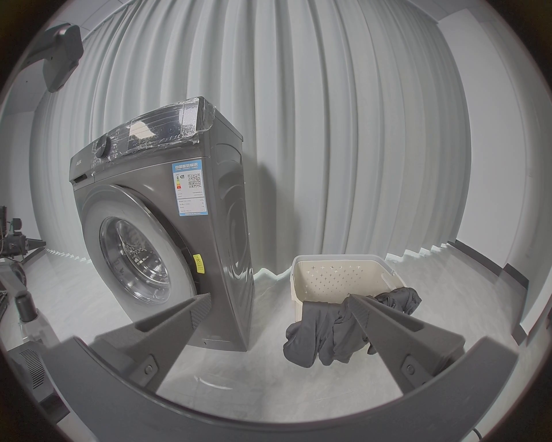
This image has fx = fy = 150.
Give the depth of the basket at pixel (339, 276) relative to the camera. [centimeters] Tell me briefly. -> The camera is separated from the basket at pixel (339, 276) by 60.1 cm.
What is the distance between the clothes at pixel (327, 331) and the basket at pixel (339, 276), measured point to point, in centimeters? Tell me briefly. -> The clothes at pixel (327, 331) and the basket at pixel (339, 276) are 29.6 cm apart.
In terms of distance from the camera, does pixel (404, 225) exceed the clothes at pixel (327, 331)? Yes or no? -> yes
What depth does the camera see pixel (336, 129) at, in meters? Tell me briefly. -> In camera coordinates, pixel (336, 129) has a depth of 0.741 m.
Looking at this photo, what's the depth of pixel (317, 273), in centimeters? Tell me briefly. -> Pixel (317, 273) is at a depth of 60.5 cm.
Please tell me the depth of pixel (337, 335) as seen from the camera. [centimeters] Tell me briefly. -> Pixel (337, 335) is at a depth of 34.0 cm.
